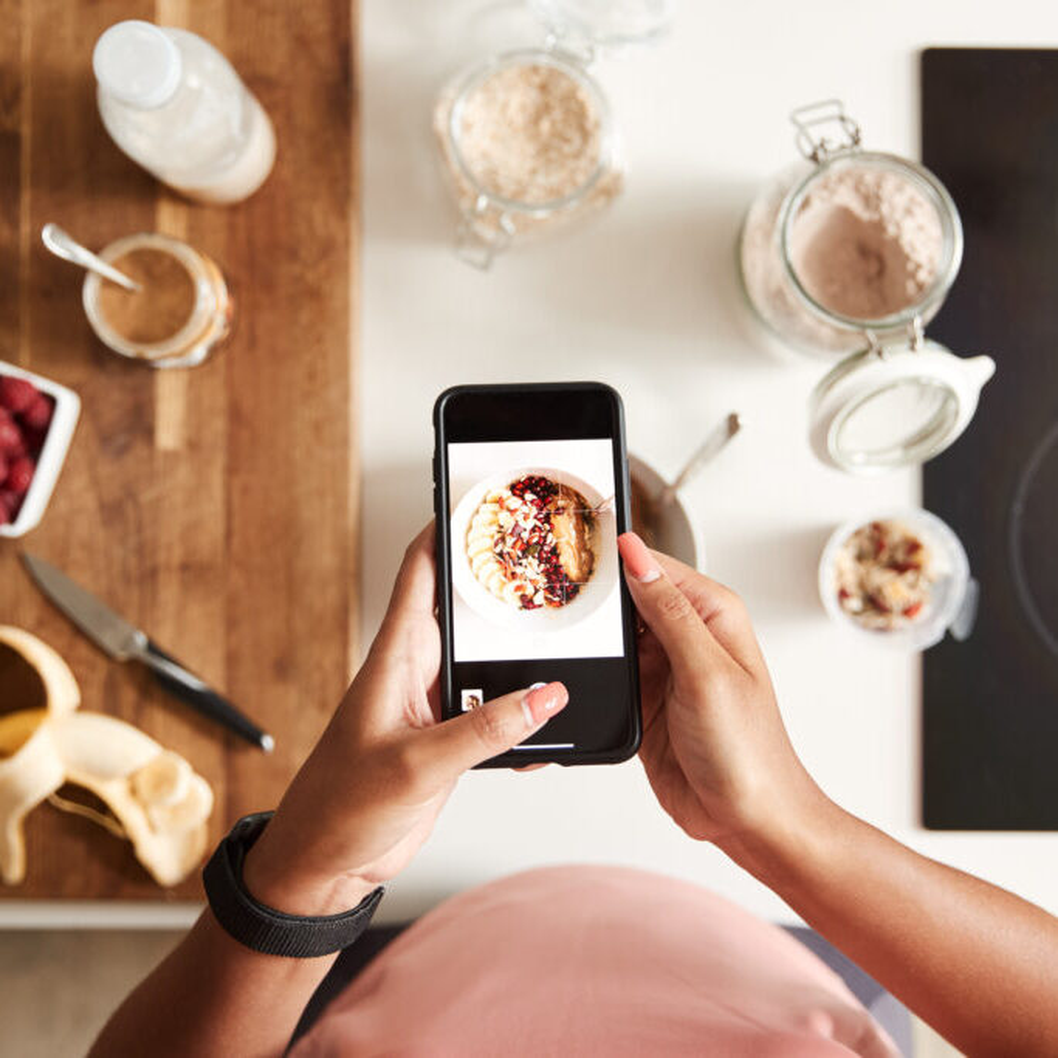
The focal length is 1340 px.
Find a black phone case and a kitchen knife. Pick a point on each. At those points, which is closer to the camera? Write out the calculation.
Black phone case: pixel (446, 572), depth ≈ 59.4 cm
Kitchen knife: pixel (140, 649), depth ≈ 69.8 cm
Comparison: 59.4 < 69.8
Answer: black phone case
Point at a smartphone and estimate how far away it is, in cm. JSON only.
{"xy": [536, 559], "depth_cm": 59.3}
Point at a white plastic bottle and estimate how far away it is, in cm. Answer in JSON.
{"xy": [182, 112], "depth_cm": 64.6}
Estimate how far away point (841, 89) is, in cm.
72.0
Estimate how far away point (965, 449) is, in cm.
72.5
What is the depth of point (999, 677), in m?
0.73
